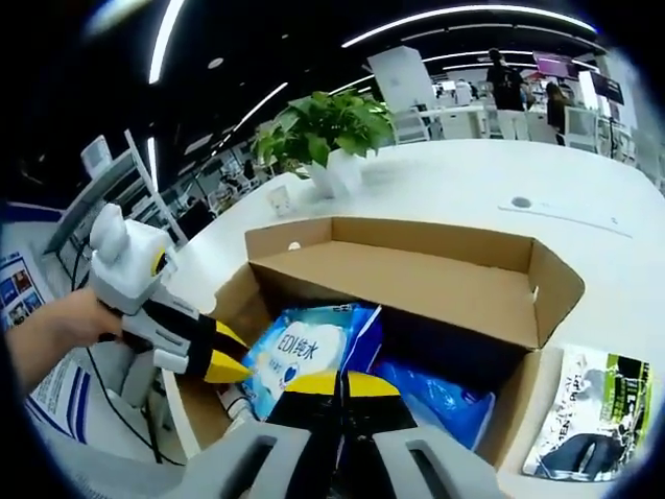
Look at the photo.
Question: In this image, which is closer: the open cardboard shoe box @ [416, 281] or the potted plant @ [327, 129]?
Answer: the open cardboard shoe box

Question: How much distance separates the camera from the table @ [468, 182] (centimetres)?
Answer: roughly 40.3 cm

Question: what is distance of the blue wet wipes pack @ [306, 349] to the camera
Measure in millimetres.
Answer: roughly 149 mm

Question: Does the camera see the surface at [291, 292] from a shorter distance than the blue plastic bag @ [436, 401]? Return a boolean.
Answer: false

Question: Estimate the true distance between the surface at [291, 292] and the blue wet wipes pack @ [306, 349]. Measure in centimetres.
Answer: roughly 7.4 cm

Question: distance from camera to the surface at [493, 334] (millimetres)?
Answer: roughly 81 mm

